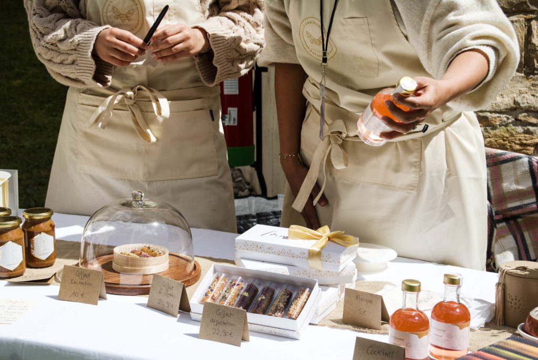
Lengthwise, the open box of chocolate bars located at x=260, y=298 comes in at around 0.23 metres.
Along the camera's viewing axis, the open box of chocolate bars located at x=260, y=298 is 1.58 metres out.
The glass cloche dome is roughly 0.25 metres across.
The camera is separated from the gift box with gold ribbon located at x=297, y=247 by 1.71 metres.
The glass cloche dome has a depth from the camera of 1.85 metres.
Based on the photo, the length of the gift box with gold ribbon located at x=297, y=247 is estimated at 0.26 metres.
